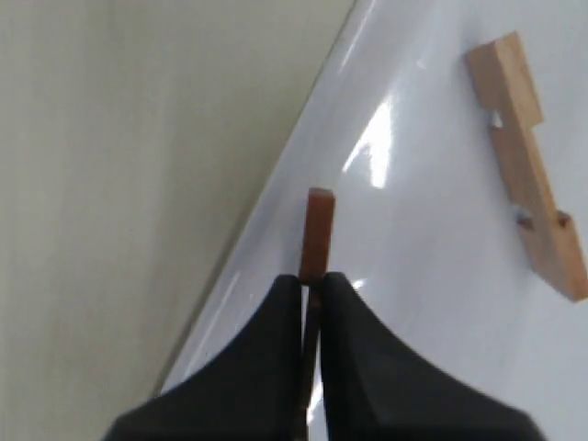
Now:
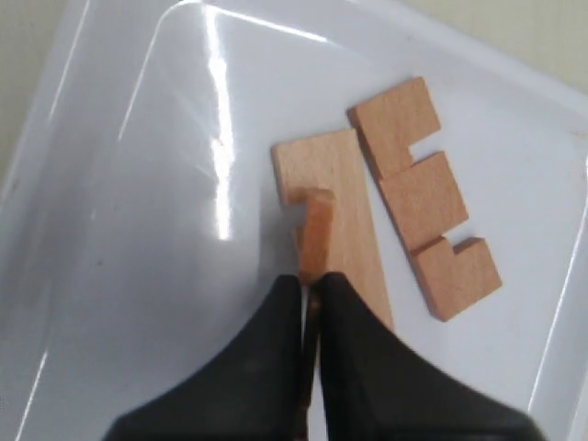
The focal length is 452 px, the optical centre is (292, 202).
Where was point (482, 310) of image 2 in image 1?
out of view
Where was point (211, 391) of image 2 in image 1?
on the gripper
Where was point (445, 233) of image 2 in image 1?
out of view
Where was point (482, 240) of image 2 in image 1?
out of view
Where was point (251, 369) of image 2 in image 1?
on the gripper
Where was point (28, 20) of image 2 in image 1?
out of view
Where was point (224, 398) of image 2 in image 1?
on the gripper
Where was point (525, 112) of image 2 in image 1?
out of view
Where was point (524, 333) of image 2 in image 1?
out of view
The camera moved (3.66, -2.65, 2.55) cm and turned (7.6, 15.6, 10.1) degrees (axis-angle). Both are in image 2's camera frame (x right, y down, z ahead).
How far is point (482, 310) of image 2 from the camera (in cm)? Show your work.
In image 1: out of view, so can't triangulate
Depth ≈ 16.3 cm
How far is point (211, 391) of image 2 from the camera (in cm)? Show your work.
In image 1: it moves with the camera, so can't triangulate
Depth ≈ 6.4 cm
